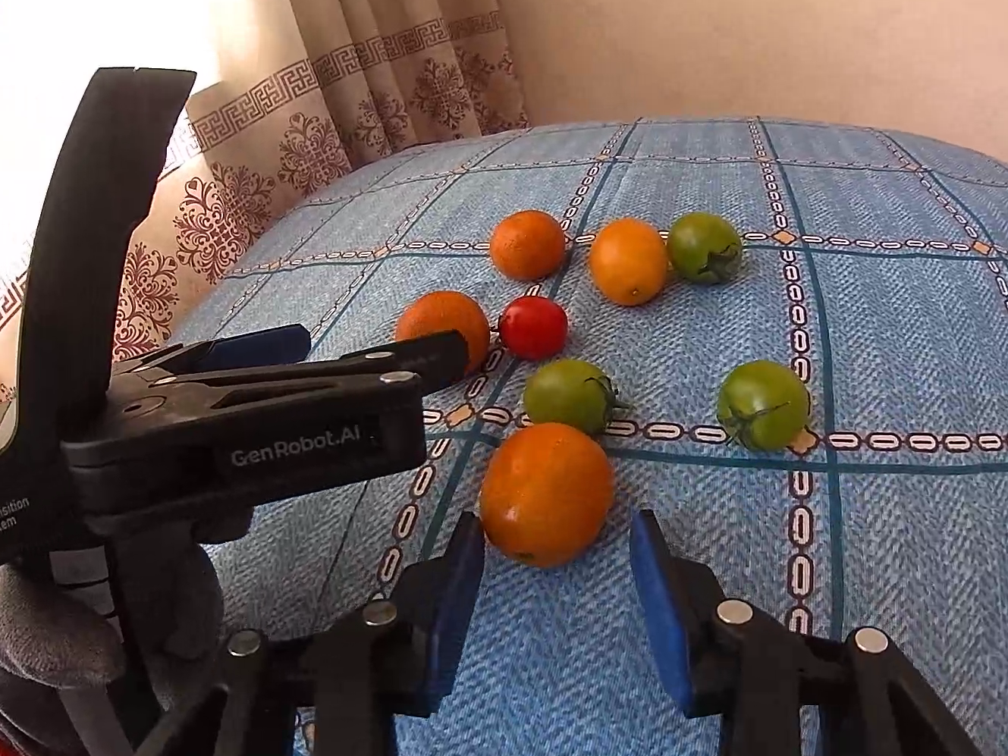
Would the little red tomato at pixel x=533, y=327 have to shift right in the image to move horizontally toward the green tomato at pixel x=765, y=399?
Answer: yes
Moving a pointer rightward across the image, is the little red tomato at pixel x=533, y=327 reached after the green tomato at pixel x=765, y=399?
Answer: no
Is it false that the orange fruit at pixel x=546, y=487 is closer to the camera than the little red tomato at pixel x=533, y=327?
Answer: no
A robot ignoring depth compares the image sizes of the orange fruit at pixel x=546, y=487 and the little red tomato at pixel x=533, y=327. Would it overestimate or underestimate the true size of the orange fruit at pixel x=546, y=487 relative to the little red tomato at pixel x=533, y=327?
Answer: overestimate
